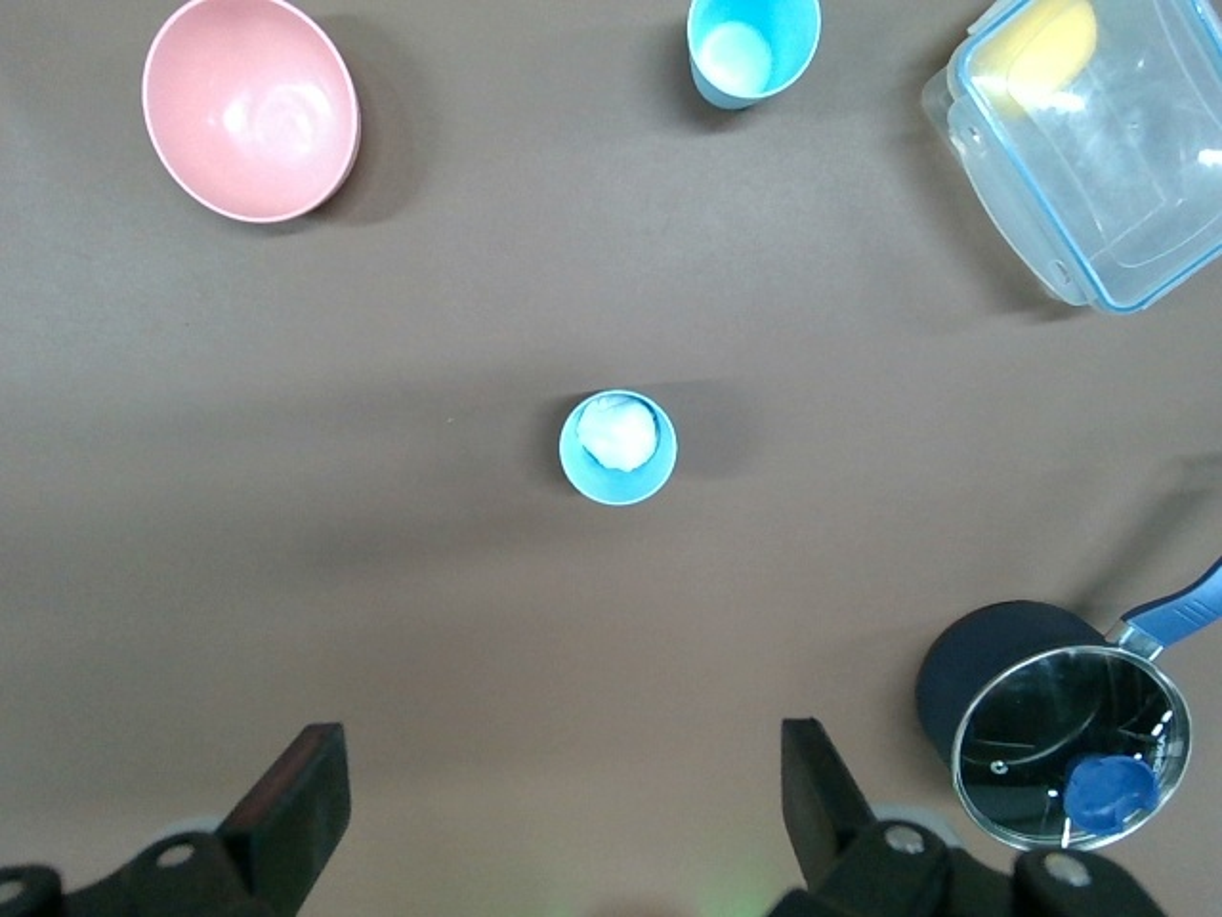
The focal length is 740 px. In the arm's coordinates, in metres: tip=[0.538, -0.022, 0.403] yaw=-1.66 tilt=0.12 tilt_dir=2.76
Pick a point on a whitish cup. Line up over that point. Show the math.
Whitish cup: pixel (617, 446)
Going straight down, the gripper lands at: (613, 421)
Gap right in the picture: about 0.003 m
Gap up in the picture: about -0.018 m
Picture right, in the arm's axes = (cos(yaw), sin(yaw)) = (cos(-1.66), sin(-1.66)) = (-0.089, -0.996)
Picture up, in the arm's axes = (-sin(yaw), cos(yaw)) = (0.996, -0.089)
Move = gap right * picture right + gap up * picture up = 0.003 * (-0.089, -0.996) + (-0.018) * (0.996, -0.089) = (-0.018, -0.001) m
Target = tip + move = (0.538, -0.022) + (-0.018, -0.001) = (0.520, -0.023) m
Length of the move = sqrt((-0.018)^2 + (-0.001)^2) = 0.018 m
Lined up before the move (within 0.02 m)? 0.018 < 0.02, so yes
